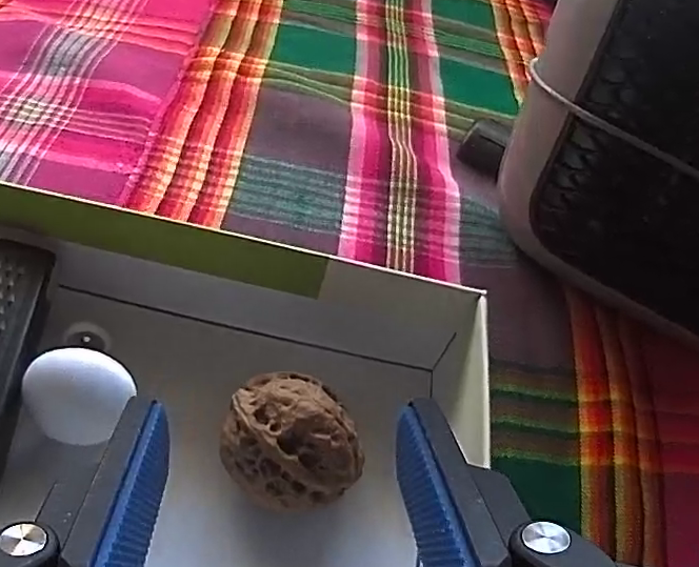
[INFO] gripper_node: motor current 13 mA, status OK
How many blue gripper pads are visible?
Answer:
Two
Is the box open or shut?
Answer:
The box is open at the top.
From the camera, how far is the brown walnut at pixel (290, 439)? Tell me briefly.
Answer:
The depth of the brown walnut at pixel (290, 439) is 4.9 in.
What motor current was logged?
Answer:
13 mA
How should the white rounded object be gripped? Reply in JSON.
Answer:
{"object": "white rounded object", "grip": "gentle, around its sides", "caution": "smooth surface may slip, and it could be fragile"}
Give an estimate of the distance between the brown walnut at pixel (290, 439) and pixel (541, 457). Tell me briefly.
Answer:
The distance separating the brown walnut at pixel (290, 439) and pixel (541, 457) is roughly 3.0 in.
